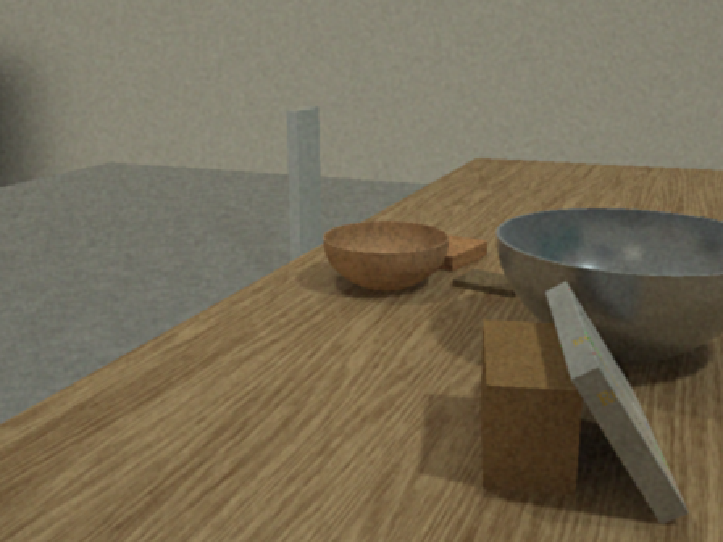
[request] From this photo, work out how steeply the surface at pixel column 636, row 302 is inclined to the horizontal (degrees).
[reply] 75 deg.
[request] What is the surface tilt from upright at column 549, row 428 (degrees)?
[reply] 0 deg.
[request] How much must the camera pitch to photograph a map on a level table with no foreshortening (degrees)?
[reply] 73 deg.
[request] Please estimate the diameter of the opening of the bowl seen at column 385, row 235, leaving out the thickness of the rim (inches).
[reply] 4.3 inches.
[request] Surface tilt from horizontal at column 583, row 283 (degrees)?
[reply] 83 deg.
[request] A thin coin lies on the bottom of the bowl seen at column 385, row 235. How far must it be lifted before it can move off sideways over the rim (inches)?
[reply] 1.6 inches.
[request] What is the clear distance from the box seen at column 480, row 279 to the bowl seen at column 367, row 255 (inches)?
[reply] 0.7 inches.
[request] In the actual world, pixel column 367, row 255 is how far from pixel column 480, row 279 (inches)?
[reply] 4.4 inches.
